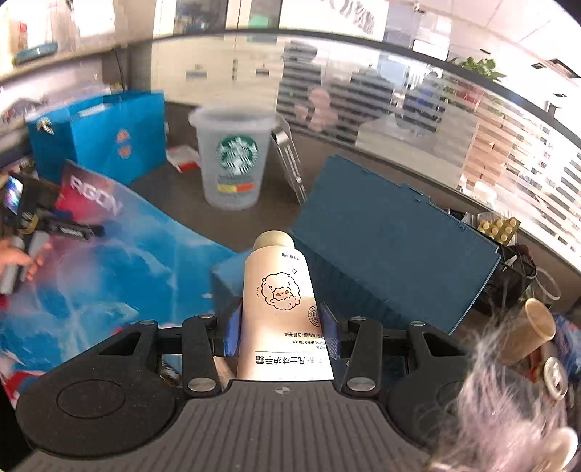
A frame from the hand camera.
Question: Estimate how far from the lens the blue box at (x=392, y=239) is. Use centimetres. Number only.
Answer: 24.7

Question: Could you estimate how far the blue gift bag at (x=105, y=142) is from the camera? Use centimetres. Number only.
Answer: 44.7

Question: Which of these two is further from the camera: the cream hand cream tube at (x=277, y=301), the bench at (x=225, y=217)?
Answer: bench

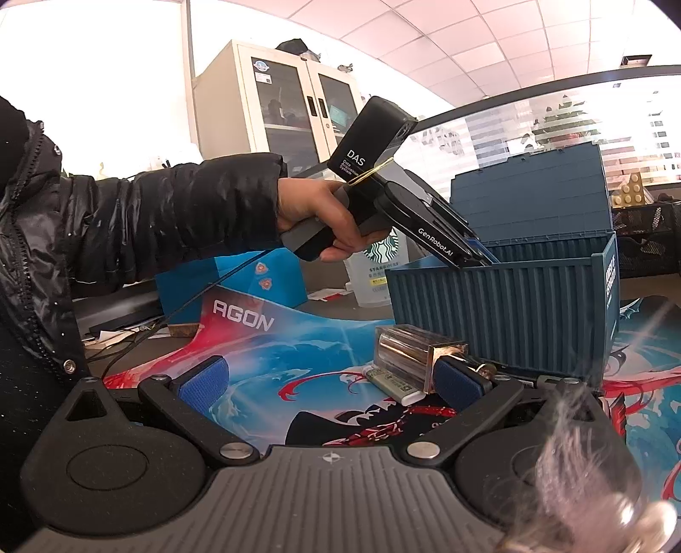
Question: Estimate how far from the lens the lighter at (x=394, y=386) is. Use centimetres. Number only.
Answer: 25.4

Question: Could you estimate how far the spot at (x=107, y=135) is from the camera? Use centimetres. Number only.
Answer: 108.1

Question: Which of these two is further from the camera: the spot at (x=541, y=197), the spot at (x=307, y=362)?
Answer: spot at (x=307, y=362)

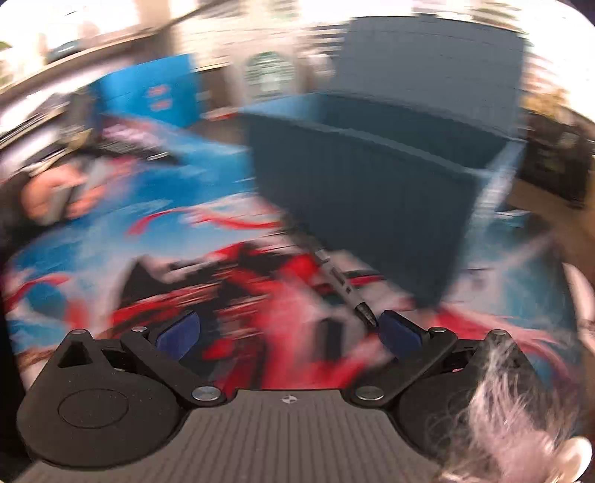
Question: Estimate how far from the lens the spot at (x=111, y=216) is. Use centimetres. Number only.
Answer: 30.3

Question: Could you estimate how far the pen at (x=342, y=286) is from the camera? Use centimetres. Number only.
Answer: 17.4

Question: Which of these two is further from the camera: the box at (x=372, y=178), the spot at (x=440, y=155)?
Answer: spot at (x=440, y=155)

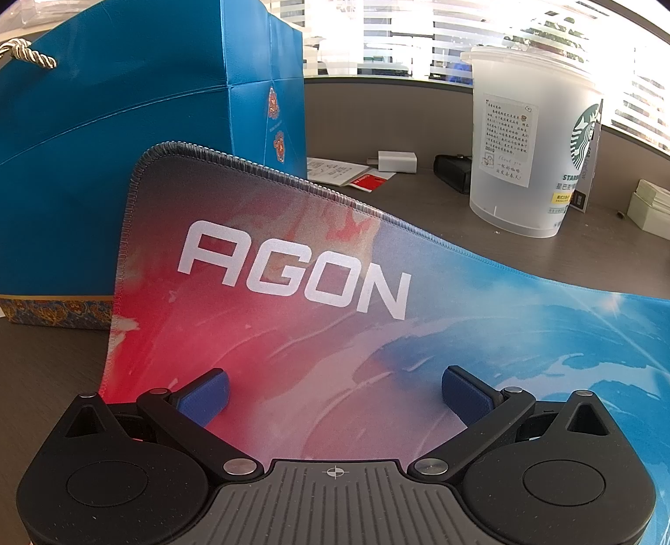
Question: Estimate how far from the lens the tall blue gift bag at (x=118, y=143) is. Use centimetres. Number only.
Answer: 11.4

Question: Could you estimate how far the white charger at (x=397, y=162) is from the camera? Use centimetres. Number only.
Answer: 41.9

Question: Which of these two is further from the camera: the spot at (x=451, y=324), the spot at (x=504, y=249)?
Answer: spot at (x=504, y=249)

